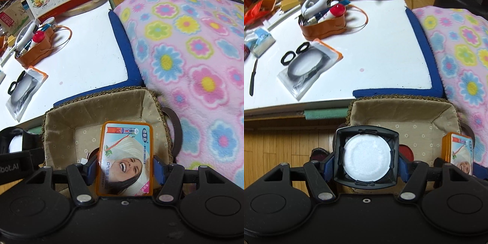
nearer item, the laughing woman seen at (126,159) vs the basket seen at (94,105) = The laughing woman
viewer distance to the spot at pixel (14,81) = 37.8 centimeters
line length the basket seen at (94,105) to the laughing woman seen at (126,159) = 17.4 centimeters
camera range to the spot at pixel (159,12) = 25.5 centimeters
further back: the spot at pixel (199,79) or the spot at pixel (32,215) = The spot at pixel (199,79)
camera-to-spot at pixel (37,78) distance = 34.2 centimeters
camera range to the spot at pixel (187,159) = 19.3 centimeters
